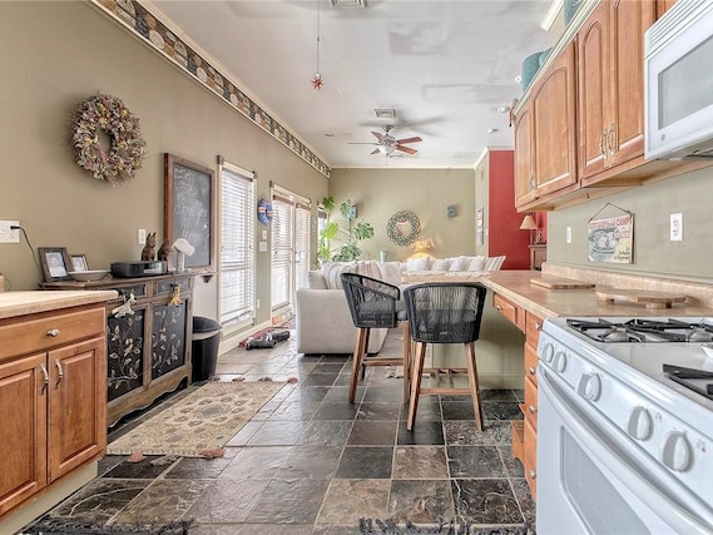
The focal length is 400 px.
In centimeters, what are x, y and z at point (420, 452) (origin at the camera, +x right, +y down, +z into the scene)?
(35, 100, 213)

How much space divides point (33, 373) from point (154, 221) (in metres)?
1.81

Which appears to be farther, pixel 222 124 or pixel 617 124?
pixel 222 124

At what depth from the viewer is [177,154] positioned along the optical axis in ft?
11.3

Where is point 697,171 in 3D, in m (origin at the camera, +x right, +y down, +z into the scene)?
(1.27, -0.36, 1.43)

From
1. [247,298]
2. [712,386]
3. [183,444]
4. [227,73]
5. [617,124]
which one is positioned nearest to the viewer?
[712,386]

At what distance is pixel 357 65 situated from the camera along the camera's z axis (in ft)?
12.7

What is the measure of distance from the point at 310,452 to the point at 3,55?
8.42ft

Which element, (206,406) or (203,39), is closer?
(206,406)

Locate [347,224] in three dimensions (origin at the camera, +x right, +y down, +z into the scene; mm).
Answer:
(-183, -942, 8765)

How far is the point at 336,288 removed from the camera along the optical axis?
4152 mm

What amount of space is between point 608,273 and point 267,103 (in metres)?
4.38

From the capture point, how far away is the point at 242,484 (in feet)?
6.24

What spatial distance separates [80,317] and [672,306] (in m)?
2.44

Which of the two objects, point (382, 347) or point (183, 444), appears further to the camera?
point (382, 347)

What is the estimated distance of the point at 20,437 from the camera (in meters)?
1.55

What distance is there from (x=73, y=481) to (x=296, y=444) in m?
1.04

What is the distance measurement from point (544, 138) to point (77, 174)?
2.81 meters

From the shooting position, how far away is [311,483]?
74.5 inches

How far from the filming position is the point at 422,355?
8.01ft

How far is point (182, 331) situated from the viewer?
10.1ft

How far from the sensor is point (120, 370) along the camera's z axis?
240 cm

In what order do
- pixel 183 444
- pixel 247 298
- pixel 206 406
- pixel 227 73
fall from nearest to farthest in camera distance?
1. pixel 183 444
2. pixel 206 406
3. pixel 227 73
4. pixel 247 298
